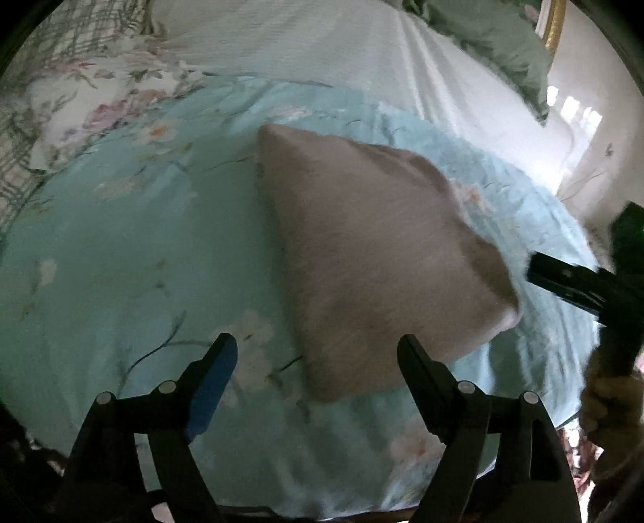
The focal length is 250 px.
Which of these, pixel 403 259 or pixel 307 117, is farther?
pixel 307 117

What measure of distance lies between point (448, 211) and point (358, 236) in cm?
14.6

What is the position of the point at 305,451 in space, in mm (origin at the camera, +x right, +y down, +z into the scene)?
(-8, 116, 129)

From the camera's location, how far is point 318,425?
0.140 m

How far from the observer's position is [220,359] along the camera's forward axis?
90 mm

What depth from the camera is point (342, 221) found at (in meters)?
0.190

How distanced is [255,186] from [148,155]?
18.3 centimetres

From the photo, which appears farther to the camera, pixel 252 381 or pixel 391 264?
pixel 391 264

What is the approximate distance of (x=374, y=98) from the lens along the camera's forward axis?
19.31 inches

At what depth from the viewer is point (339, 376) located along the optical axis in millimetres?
141

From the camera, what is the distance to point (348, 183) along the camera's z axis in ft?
0.740

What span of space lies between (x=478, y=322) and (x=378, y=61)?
585 mm

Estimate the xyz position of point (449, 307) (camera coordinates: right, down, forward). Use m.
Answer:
(0.110, 0.031, 0.185)

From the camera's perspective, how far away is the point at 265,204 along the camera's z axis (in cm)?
25.3

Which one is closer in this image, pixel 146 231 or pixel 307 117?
pixel 146 231

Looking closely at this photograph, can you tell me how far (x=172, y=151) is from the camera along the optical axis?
28.1 centimetres

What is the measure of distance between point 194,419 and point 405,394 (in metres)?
0.154

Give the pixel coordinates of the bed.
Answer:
(101, 258)
